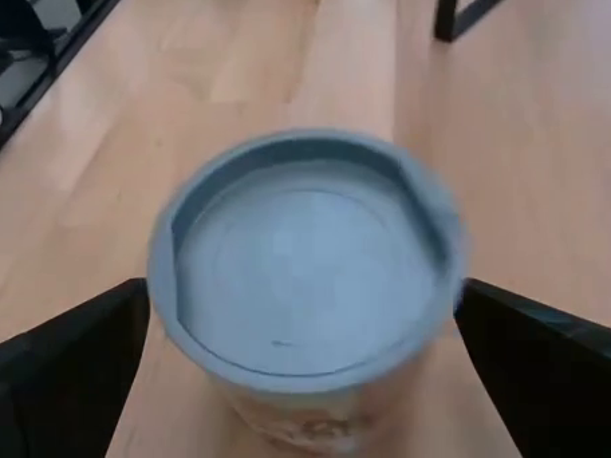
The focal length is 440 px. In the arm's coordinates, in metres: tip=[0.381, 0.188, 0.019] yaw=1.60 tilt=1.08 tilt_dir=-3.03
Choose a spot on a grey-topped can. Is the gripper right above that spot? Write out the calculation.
Grey-topped can: pixel (307, 252)
Going straight down, the gripper lands at: (309, 293)
Gap right in the image ≈ 0.001 m
Gap up in the image ≈ -0.004 m
Image right, in the arm's axes = (cos(yaw), sin(yaw)) = (cos(1.60), sin(1.60)) = (-0.029, 1.000)
Image up, in the arm's axes = (-sin(yaw), cos(yaw)) = (-1.000, -0.029)
Move = gap right × image right + gap up × image up = 0.001 × (-0.029, 1.000) + (-0.004) × (-1.000, -0.029) = (0.004, 0.001) m
Target = tip + move = (0.381, 0.188) + (0.004, 0.001) = (0.385, 0.189) m
Length of the move = √(0.004² + 0.001²) = 0.004 m
Lined up (within 0.02 m)? 0.004 < 0.02, so yes
